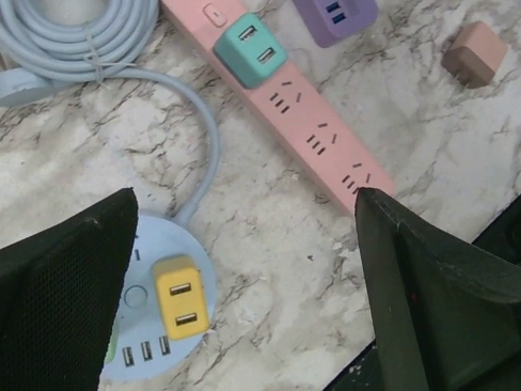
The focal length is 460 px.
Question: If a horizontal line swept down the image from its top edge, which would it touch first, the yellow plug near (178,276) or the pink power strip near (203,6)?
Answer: the pink power strip

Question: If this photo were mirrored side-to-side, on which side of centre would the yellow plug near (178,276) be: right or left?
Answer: right

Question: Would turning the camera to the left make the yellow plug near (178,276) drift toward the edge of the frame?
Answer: no

